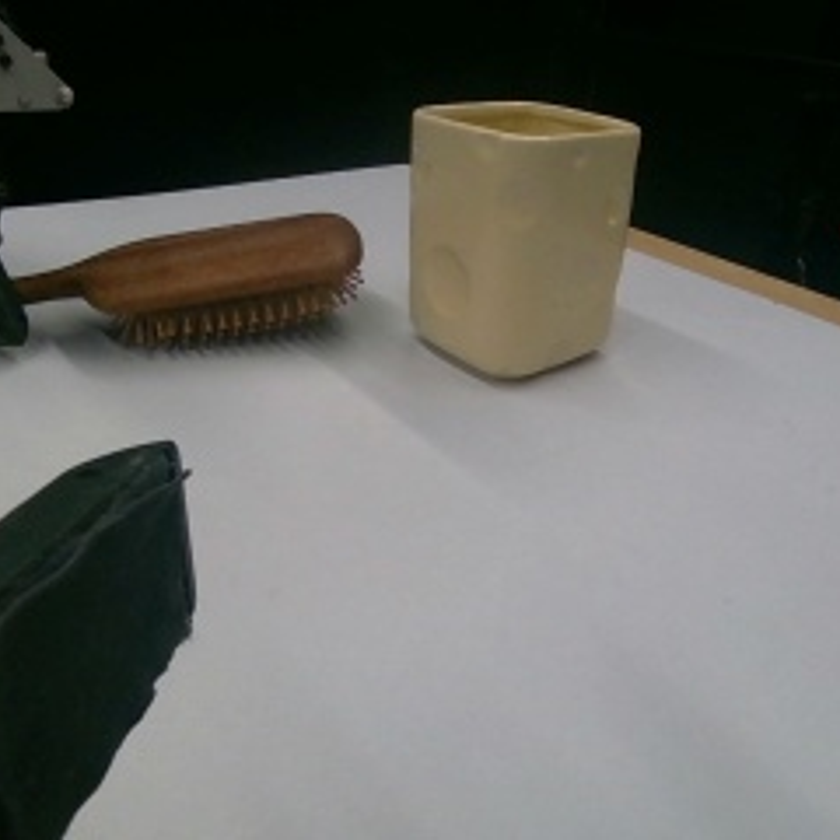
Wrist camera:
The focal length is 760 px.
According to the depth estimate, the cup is 0.312 m from the camera.
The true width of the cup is 0.097 m.
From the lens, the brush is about 0.355 m away.
